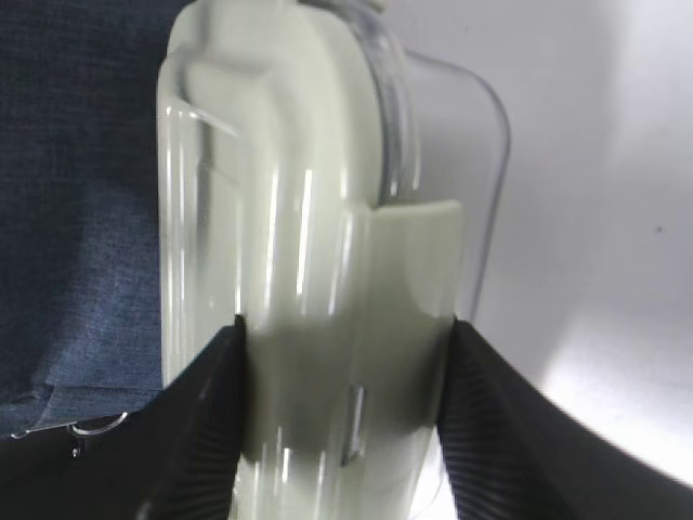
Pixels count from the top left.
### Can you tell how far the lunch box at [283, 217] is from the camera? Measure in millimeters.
Looks like 90 millimeters.

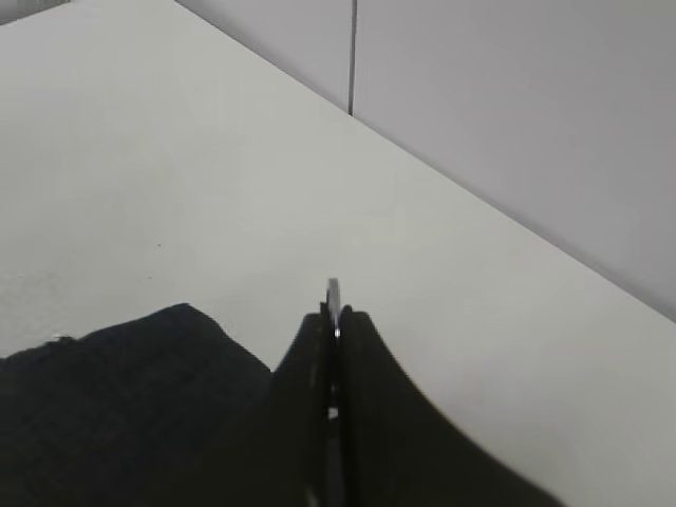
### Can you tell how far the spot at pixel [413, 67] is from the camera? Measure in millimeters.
Looks like 407 millimeters.

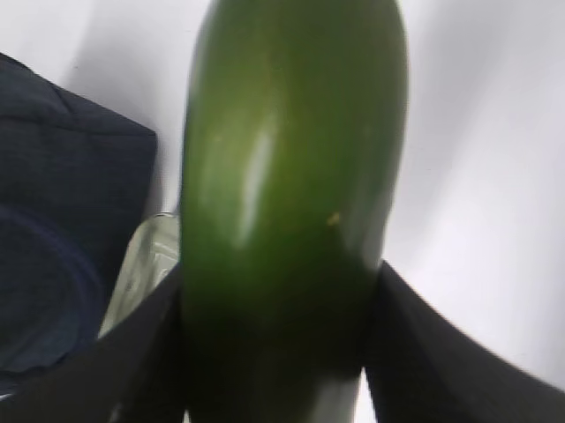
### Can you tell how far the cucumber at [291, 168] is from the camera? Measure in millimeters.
Looks like 72 millimeters.

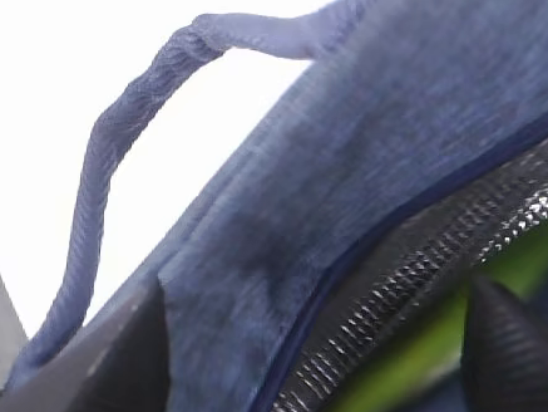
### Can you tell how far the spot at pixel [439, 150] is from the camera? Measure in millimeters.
Looks like 136 millimeters.

